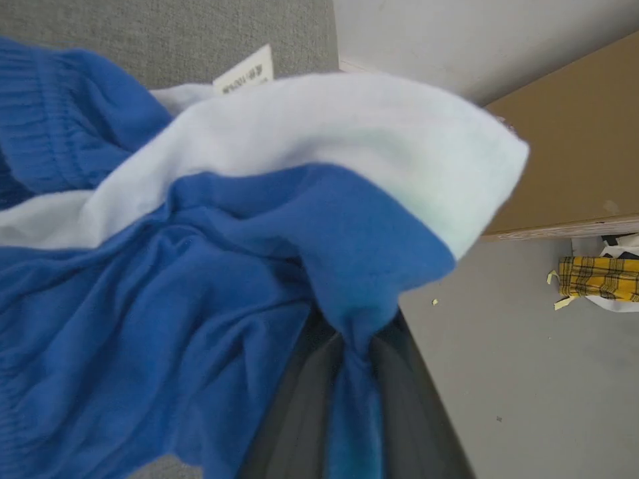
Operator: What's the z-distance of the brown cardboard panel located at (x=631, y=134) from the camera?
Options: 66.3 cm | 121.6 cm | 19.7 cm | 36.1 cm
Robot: 36.1 cm
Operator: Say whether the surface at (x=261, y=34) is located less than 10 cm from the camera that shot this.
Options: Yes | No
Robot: No
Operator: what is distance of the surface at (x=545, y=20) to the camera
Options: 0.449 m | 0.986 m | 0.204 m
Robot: 0.449 m
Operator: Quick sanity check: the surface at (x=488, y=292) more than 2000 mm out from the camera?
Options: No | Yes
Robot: No
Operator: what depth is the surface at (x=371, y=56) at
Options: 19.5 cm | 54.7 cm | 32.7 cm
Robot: 54.7 cm
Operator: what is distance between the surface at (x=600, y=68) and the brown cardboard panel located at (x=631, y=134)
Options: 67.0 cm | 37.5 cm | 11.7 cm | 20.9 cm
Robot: 11.7 cm
